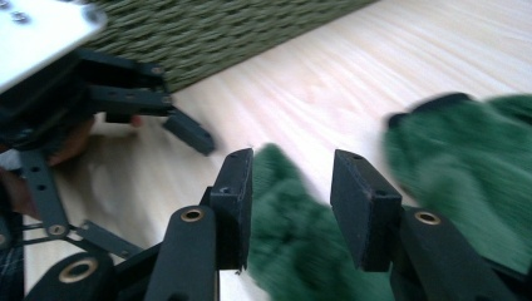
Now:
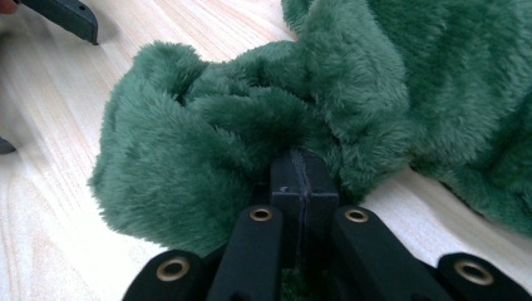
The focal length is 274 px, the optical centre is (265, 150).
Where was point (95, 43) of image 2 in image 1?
[206, 155]
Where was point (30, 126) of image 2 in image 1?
[155, 227]
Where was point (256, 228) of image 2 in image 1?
on the gripper
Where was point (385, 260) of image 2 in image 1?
on the gripper
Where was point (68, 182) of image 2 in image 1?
hidden
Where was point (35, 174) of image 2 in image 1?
hidden
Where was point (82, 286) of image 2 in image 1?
out of view
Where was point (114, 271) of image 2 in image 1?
out of view
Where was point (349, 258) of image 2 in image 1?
on the gripper
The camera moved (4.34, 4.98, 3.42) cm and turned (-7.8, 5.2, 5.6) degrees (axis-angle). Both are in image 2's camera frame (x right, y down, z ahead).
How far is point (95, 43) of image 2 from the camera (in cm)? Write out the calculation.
In image 1: (206, 155)
Lens distortion: small
With the camera's turn undone = (206, 155) rotated by (7.8, -5.2, -5.6) degrees = (178, 124)
Shift in x = 178 - 95 = 83 px
Pixels from centre = 178 - 265 = -87 px
Depth = (focal length * move right - pixels from centre * move ahead) / shift = (274 * 4.34 - (-87) * 3.42) / 83 = (1189.16 - (-297.54)) / 83 = 1486.7 / 83 = 17.9 cm
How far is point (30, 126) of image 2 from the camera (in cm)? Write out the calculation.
In image 1: (155, 227)
Lens distortion: small
With the camera's turn undone = (155, 227) rotated by (7.8, -5.2, -5.6) degrees = (135, 202)
Shift in x = 135 - 30 = 105 px
Pixels from centre = 135 - 265 = -130 px
Depth = (focal length * move right - pixels from centre * move ahead) / shift = (274 * 4.34 - (-130) * 3.42) / 105 = (1189.16 - (-444.6)) / 105 = 1633.76 / 105 = 15.6 cm
